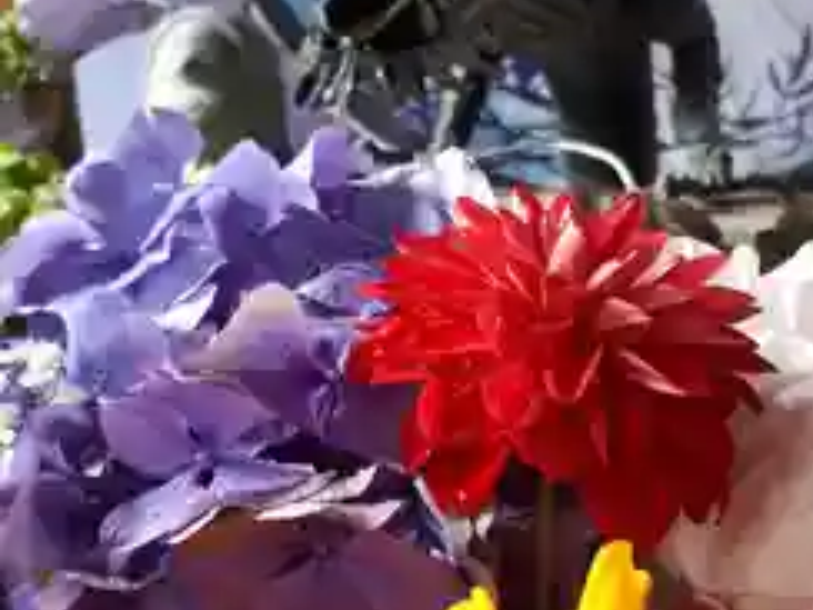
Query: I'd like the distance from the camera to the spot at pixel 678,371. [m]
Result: 0.943 meters.
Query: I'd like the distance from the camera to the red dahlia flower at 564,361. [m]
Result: 0.929 meters.
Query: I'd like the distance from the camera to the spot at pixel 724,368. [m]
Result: 0.958 meters.
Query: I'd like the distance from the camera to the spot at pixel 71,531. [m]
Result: 1.031 meters.
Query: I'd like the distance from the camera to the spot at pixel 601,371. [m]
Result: 0.933 meters.
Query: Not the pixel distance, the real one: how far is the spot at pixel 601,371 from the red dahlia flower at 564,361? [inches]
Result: 0.5 inches.
